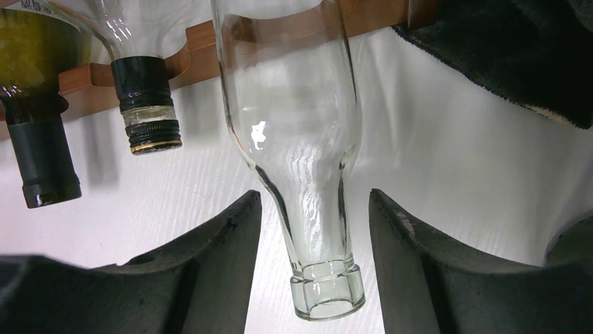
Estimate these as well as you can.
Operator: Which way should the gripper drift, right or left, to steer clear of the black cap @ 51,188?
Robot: Right
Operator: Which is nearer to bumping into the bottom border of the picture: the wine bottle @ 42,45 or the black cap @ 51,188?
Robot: The black cap
